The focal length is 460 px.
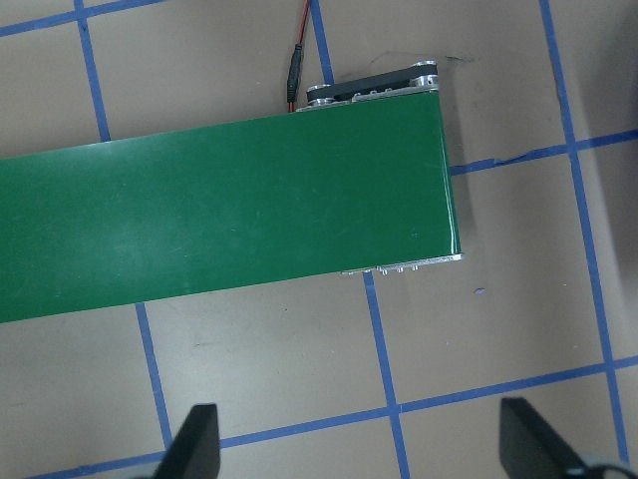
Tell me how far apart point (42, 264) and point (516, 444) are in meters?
0.43

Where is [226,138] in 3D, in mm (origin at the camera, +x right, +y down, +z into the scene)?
(-89, -89, 416)

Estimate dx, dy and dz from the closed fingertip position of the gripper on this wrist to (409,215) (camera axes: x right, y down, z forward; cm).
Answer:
(6.5, -7.9, 25.8)

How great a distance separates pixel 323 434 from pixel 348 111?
33.6 centimetres

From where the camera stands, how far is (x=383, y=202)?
16.44 inches

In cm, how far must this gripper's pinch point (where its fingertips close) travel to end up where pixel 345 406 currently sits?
35.6

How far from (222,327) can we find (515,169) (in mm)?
352

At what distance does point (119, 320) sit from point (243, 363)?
0.460 ft

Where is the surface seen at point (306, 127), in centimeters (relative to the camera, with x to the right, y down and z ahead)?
(-1.7, -9.8, 41.5)

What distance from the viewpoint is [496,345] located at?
0.49 m

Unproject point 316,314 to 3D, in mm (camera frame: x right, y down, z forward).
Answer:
(-9, 83, 490)

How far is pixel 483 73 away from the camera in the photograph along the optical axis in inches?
18.94

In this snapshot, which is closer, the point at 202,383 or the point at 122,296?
the point at 122,296

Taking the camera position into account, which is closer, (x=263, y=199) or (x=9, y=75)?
(x=263, y=199)

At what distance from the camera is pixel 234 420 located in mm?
494

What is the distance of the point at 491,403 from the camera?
1.621 feet

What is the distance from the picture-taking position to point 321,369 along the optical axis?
1.615ft

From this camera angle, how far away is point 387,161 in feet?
1.37

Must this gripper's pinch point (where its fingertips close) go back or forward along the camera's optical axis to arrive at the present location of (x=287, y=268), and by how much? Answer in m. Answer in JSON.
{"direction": "forward", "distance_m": 0.259}

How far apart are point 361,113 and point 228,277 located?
0.19m

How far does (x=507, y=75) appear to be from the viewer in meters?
0.48

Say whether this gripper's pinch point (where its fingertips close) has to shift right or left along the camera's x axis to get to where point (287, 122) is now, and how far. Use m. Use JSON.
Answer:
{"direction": "left", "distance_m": 0.044}

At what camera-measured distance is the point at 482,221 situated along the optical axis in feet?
1.60

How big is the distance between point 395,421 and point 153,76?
17.57 inches
